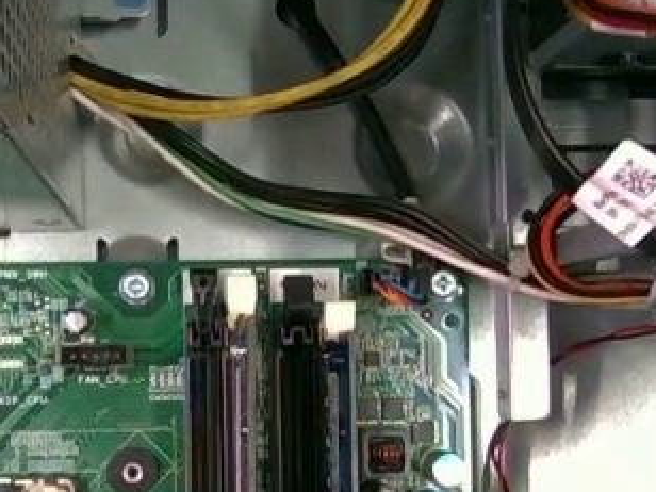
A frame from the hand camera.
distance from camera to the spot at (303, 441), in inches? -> 7.3in
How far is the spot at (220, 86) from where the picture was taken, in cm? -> 21.7cm
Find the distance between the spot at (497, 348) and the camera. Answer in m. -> 0.217m
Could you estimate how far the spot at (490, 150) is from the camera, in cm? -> 22.5cm
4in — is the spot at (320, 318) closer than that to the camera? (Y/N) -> N
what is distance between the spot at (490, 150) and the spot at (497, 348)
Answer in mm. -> 50mm
